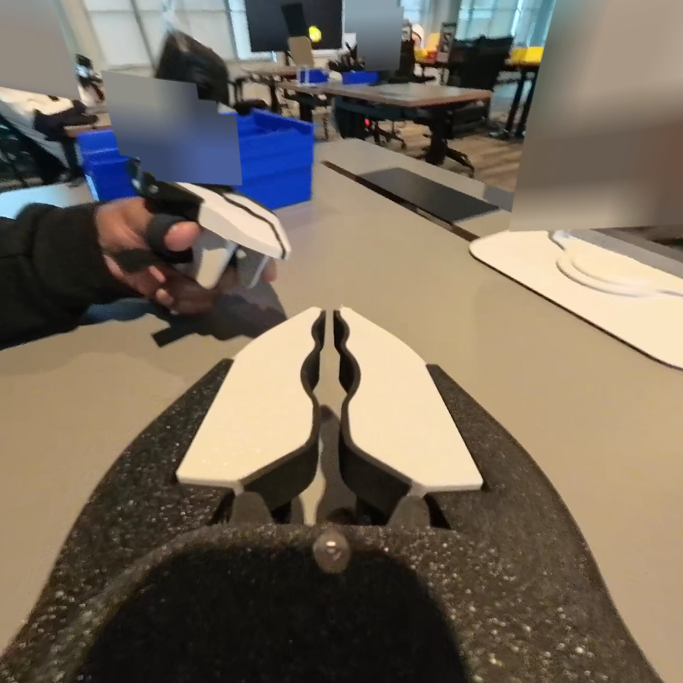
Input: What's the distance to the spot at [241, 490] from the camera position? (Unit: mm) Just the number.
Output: 62
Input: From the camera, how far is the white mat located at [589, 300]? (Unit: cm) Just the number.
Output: 29.5
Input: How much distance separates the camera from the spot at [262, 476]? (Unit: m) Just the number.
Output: 0.065
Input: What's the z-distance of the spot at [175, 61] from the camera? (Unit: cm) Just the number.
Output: 19.7
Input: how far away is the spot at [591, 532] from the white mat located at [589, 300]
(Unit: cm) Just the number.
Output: 21.1
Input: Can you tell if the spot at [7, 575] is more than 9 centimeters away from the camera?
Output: yep
